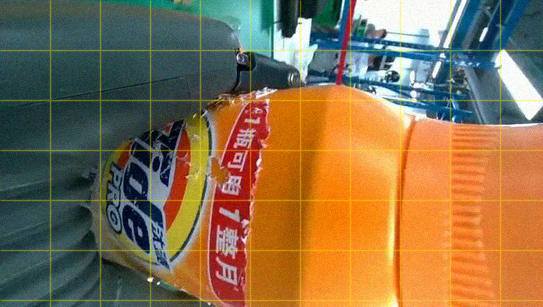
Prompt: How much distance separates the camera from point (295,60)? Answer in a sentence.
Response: The distance from the camera to point (295,60) comes out to 107.0 centimetres.

